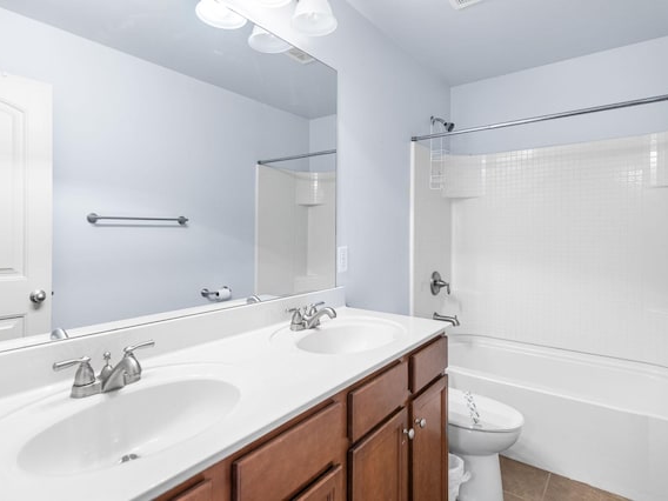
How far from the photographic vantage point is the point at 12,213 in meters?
0.87

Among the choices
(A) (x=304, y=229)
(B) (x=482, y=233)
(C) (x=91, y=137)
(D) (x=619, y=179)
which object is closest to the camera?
(C) (x=91, y=137)

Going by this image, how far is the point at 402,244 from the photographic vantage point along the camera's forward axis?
7.83ft

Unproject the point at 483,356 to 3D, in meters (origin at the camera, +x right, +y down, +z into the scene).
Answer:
(1.06, 0.75, 2.74)

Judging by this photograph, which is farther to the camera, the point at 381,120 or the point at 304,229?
the point at 381,120

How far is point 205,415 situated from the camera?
3.00 ft

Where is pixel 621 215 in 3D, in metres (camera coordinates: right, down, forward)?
(1.78, -0.22, 2.41)

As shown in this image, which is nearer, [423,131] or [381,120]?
[381,120]

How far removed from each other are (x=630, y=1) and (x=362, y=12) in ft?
4.36

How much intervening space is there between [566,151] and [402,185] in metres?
1.15

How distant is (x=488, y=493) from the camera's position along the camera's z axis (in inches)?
69.1

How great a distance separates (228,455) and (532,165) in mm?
2725

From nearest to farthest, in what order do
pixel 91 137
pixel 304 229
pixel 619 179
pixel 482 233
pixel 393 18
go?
1. pixel 91 137
2. pixel 304 229
3. pixel 393 18
4. pixel 619 179
5. pixel 482 233

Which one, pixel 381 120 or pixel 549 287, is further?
pixel 549 287

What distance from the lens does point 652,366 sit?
7.45ft

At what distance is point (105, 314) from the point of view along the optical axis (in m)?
1.03

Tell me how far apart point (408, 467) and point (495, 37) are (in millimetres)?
2325

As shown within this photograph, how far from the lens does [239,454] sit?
68 cm

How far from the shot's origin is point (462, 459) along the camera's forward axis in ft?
5.92

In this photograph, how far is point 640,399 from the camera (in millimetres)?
2247

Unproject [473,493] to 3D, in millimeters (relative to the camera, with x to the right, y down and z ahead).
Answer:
(634, 1107, 1765)

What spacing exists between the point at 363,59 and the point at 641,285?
2.11 m

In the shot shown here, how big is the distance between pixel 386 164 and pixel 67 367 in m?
1.76
